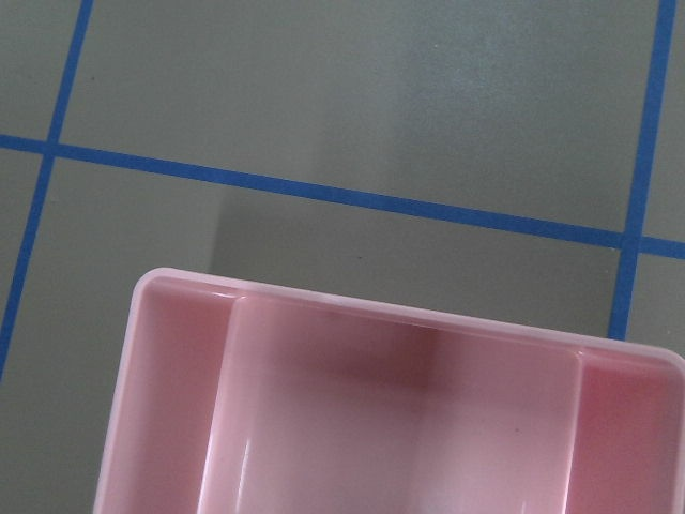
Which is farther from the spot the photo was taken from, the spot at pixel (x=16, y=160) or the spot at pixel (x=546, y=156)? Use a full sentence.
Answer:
Of the two, the spot at pixel (x=16, y=160) and the spot at pixel (x=546, y=156), the farther is the spot at pixel (x=16, y=160).
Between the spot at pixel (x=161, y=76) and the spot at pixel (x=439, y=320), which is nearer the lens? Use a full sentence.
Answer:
Checking the spot at pixel (x=439, y=320) against the spot at pixel (x=161, y=76), the one with less depth is the spot at pixel (x=439, y=320).
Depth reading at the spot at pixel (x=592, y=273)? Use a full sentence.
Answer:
By my estimate, the spot at pixel (x=592, y=273) is 11.9 inches from the camera.
